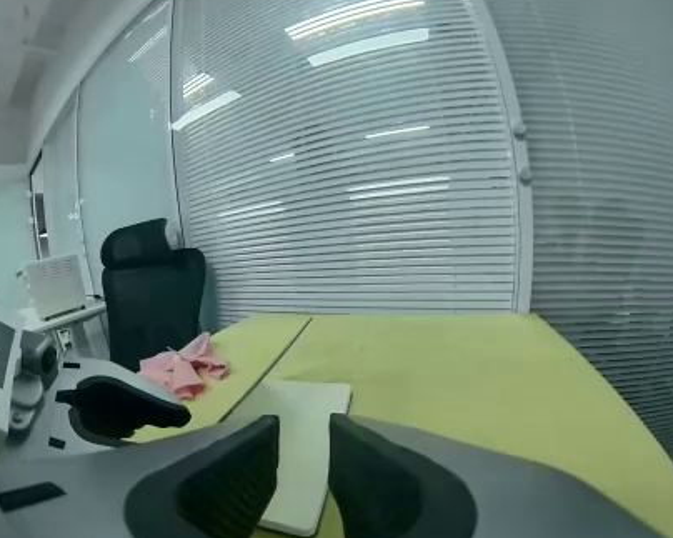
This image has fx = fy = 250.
<question>Can you see the white page block? True or false?</question>
<answer>true</answer>
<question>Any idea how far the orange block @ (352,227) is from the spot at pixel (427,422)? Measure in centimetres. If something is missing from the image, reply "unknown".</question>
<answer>unknown</answer>
